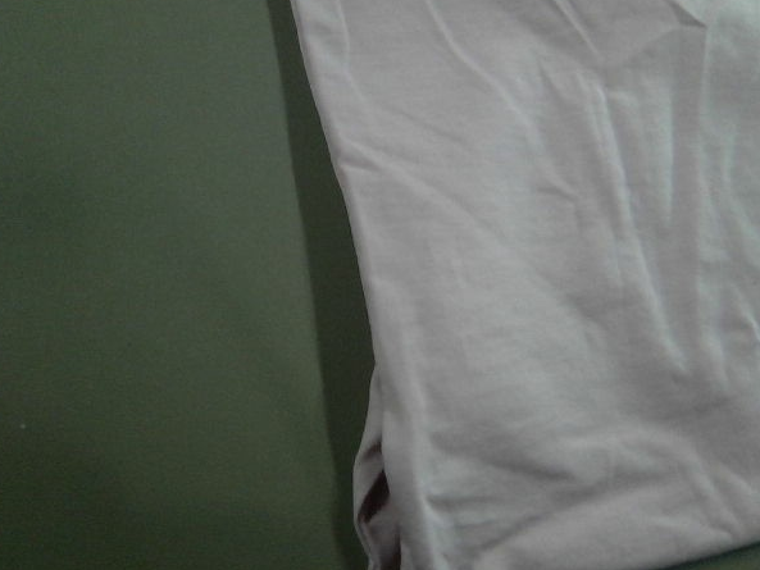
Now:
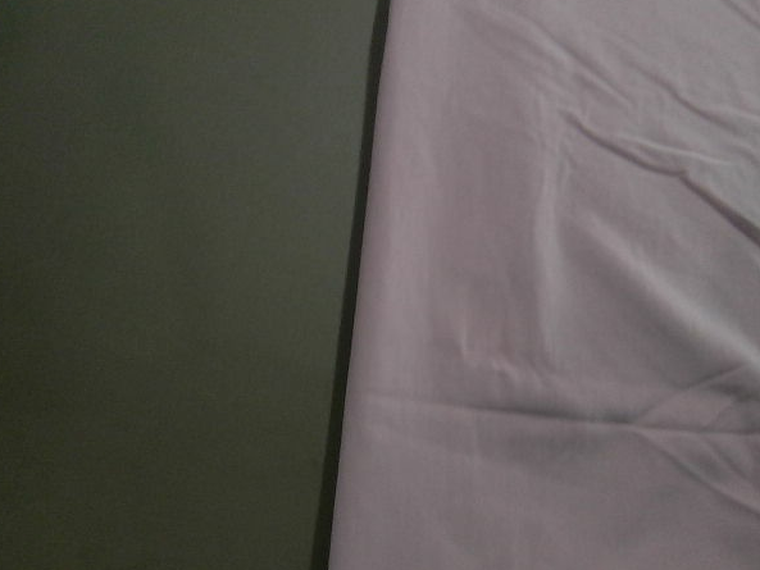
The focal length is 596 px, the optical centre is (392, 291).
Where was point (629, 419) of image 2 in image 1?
out of view
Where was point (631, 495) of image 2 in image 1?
out of view
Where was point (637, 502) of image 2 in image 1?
out of view
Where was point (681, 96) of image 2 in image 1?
out of view
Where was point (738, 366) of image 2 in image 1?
out of view
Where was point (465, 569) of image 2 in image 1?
out of view
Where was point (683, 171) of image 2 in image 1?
out of view
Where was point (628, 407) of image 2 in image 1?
out of view
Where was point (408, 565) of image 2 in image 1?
out of view
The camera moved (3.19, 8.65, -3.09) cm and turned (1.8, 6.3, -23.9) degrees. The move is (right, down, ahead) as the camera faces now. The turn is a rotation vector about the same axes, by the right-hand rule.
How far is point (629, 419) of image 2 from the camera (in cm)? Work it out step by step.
In image 1: out of view, so can't triangulate
Depth ≈ 24.0 cm
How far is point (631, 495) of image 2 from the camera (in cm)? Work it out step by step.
In image 1: out of view, so can't triangulate
Depth ≈ 23.6 cm
